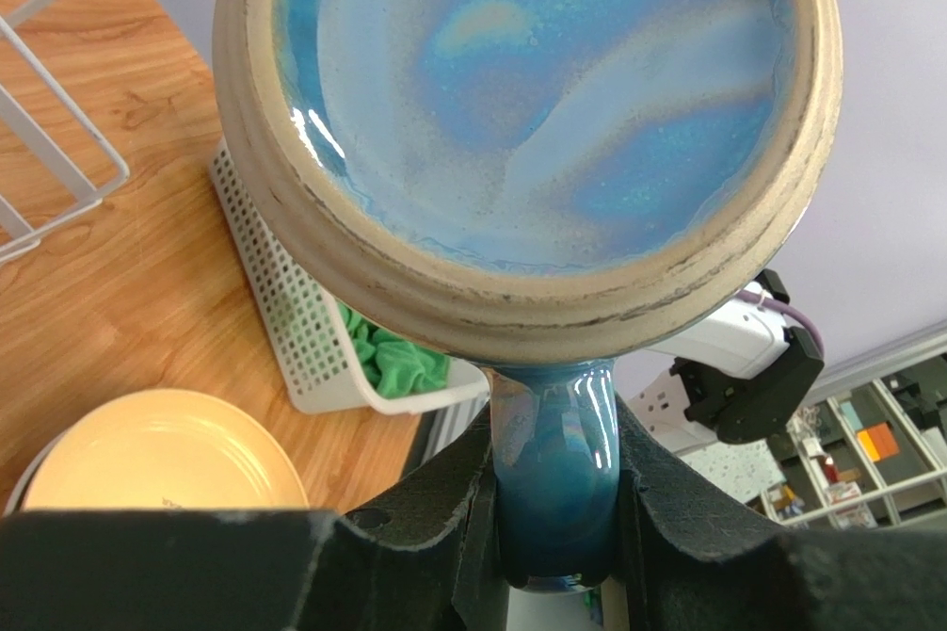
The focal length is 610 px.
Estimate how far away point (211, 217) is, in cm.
57.9
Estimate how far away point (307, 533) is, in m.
0.033
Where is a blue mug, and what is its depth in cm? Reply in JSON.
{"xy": [530, 152], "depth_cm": 8.0}
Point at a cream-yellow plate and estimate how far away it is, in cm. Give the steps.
Position in the image: (166, 450)
Edges: (51, 449), (280, 448)
Span in pixels = sqrt((280 - 51)**2 + (449 - 448)**2) = 229 px
Real span ~ 15.5 cm
Distance from the camera = focal length * real span / span in pixels = 610 * 15.5 / 229 = 41.3 cm
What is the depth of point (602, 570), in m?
0.095
